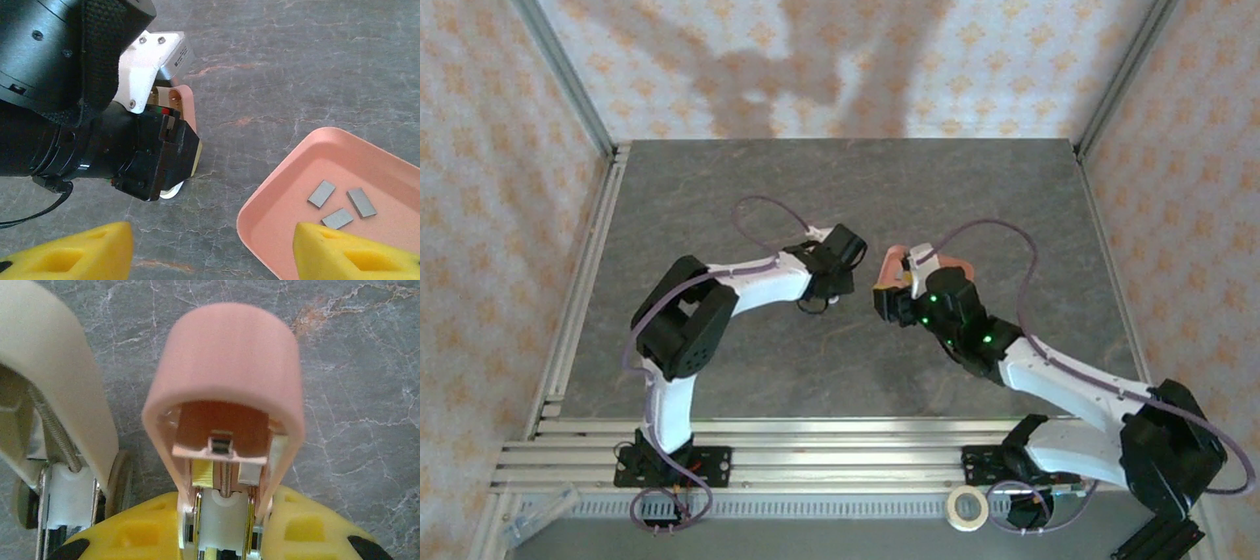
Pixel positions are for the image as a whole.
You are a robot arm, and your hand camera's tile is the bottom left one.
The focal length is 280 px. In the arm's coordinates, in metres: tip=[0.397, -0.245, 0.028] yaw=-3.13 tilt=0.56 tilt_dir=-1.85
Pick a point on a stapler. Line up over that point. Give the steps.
Stapler: at (227, 368)
Where the gripper would land: (225, 506)
Gap right in the picture ≈ -0.007 m
Gap up in the picture ≈ 0.036 m
Picture right, in the arm's axes = (cos(yaw), sin(yaw)) = (cos(-3.13), sin(-3.13)) = (-1.000, -0.012)
Picture up, in the arm's axes = (-sin(yaw), cos(yaw)) = (0.012, -1.000)
Move = gap right · picture right + gap up · picture up = -0.007 · (-1.000, -0.012) + 0.036 · (0.012, -1.000) = (0.007, -0.036) m
Target = tip + move = (0.397, -0.245) + (0.007, -0.036) = (0.404, -0.281) m
Distance to move = √(0.007² + (-0.036)²) = 0.037 m
Lined up before the move (within 0.02 m)? 0.037 ≥ 0.02, so no
